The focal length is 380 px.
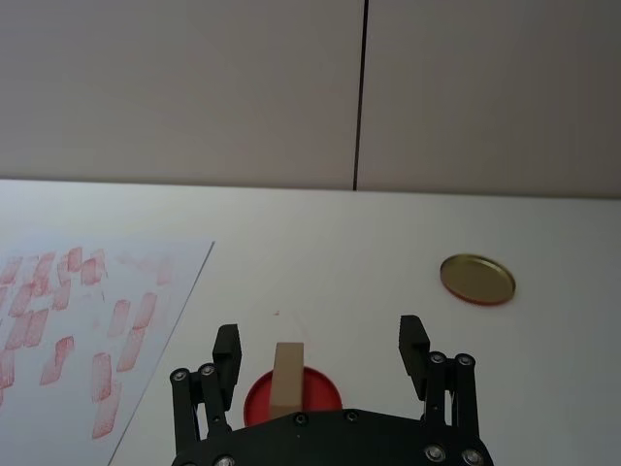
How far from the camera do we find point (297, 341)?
30.7 cm

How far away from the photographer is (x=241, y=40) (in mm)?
397

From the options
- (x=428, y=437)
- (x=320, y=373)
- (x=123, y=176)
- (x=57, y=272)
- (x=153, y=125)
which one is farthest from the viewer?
(x=123, y=176)

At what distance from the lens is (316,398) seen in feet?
0.857

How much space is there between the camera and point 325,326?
1.046 feet

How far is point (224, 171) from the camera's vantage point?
0.491 m

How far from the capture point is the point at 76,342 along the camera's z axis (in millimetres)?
303

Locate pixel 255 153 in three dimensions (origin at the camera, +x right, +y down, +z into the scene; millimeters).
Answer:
(-67, -99, 475)

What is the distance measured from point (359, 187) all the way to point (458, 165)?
4.87 inches

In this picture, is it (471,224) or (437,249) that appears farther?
(471,224)

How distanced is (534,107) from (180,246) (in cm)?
41.2

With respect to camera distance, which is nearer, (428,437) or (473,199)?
(428,437)

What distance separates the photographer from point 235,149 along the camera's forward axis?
471mm

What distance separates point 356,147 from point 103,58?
30.1cm

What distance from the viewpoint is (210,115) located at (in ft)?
1.469

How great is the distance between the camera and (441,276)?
35.5 centimetres

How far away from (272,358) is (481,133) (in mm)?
346

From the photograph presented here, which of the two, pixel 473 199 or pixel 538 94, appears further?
pixel 473 199

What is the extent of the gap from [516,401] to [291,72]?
0.368m

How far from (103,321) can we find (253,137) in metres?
0.260

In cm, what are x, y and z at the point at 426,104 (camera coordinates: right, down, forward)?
(13.1, -14.4, 42.6)

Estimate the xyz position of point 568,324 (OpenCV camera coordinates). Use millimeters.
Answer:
(219, 77, 321)

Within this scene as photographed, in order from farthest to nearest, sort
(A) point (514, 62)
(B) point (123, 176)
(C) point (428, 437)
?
(B) point (123, 176) > (A) point (514, 62) > (C) point (428, 437)
